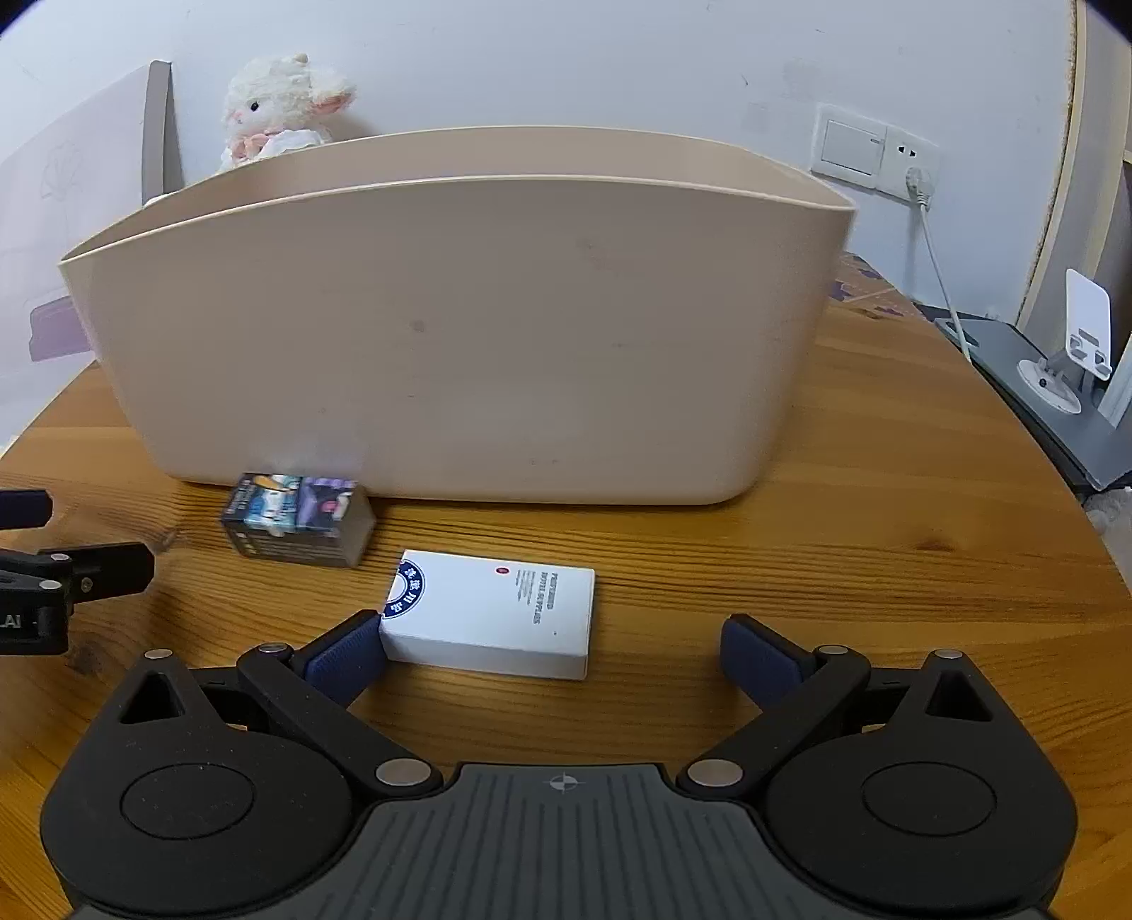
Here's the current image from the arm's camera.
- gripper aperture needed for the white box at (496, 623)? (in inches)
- 1.3 inches, roughly.
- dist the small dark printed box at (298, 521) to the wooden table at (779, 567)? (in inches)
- That's roughly 6.5 inches.
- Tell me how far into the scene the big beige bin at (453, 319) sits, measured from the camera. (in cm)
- About 12.7 centimeters from the camera.
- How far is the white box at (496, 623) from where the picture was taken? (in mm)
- It's 140 millimeters away.
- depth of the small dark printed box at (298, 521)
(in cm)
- 15.7 centimeters or so.
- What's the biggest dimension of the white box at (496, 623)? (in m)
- Roughly 0.059 meters at its longest.
